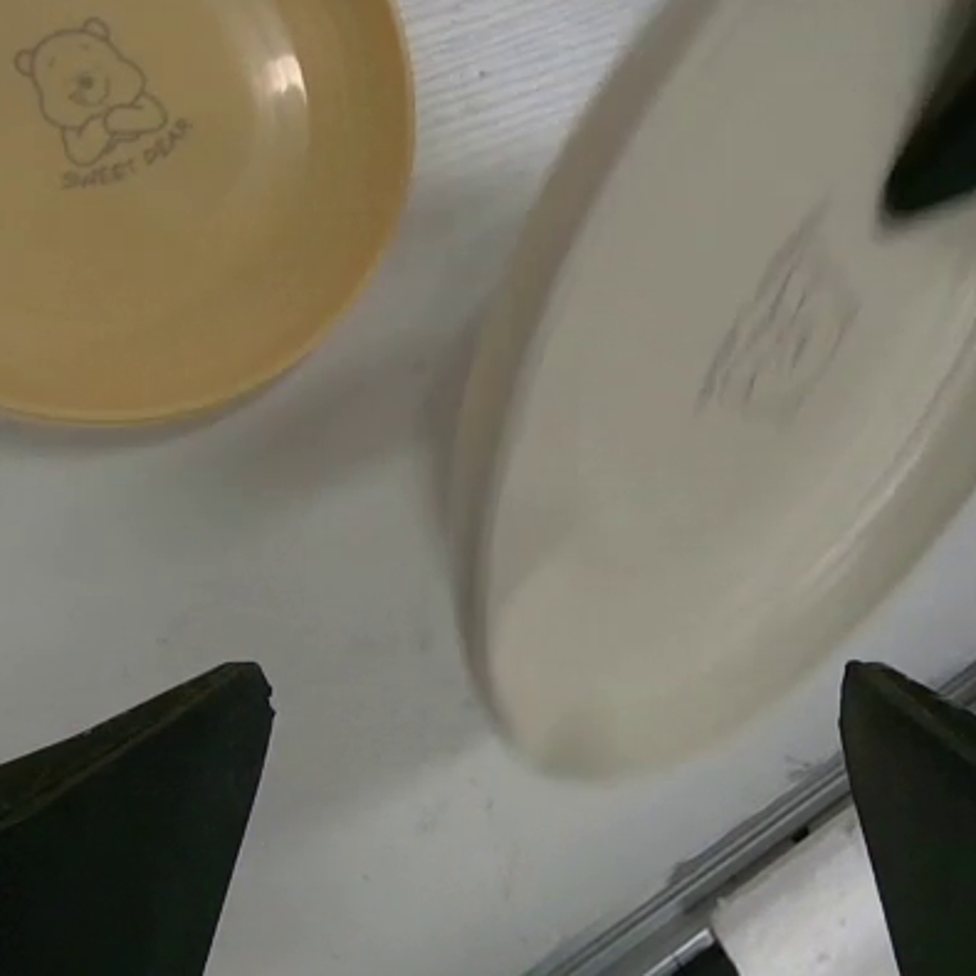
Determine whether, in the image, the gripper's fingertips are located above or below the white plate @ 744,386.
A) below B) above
A) below
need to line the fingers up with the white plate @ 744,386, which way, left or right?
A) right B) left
A) right
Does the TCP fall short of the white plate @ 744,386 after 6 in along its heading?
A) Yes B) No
B) No
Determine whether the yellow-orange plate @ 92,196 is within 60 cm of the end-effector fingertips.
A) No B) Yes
B) Yes
